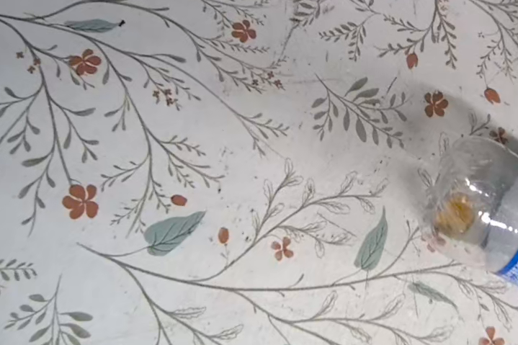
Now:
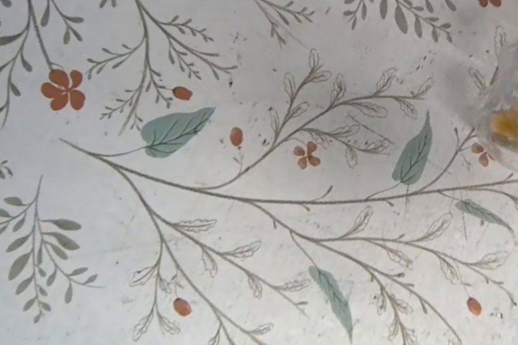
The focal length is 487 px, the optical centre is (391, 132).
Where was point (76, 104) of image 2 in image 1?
[91, 213]
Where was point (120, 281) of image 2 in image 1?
out of view
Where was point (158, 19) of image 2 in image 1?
[160, 139]
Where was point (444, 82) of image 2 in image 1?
[397, 181]
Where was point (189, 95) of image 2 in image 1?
[184, 201]
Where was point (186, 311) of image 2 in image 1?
out of view
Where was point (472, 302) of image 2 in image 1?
out of view
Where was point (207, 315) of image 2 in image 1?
out of view
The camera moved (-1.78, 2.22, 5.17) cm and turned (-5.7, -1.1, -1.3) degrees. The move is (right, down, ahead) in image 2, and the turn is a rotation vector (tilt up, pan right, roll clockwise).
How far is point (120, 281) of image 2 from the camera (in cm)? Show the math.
In image 1: out of view, so can't triangulate
Depth by eye: about 20.6 cm
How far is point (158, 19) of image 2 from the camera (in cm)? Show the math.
In image 1: (160, 139)
Lens distortion: small, but non-square pixels can throw off triangulation
Depth by eye: about 22.7 cm
